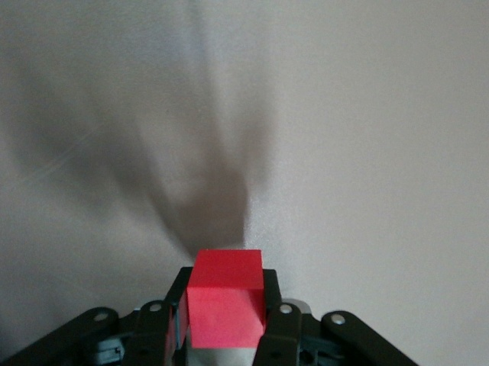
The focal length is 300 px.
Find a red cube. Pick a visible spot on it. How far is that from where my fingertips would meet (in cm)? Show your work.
Where the fingertips would meet: pixel (228, 297), depth ≈ 16.4 cm
Red cube: pixel (225, 289), depth ≈ 12.8 cm
Ahead = object depth − fingertip depth = 12.8 − 16.4 = -3.6 cm
Right of the fingertips ≈ 0.1 cm
Down from the fingertips ≈ -1.8 cm
Total distance = √(ahead² + right² + down²) = √((-3.6)² + 0.1² + (-1.8)²) = 4.0 cm
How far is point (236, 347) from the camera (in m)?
0.135
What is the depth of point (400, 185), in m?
0.194
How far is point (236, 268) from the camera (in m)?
0.143
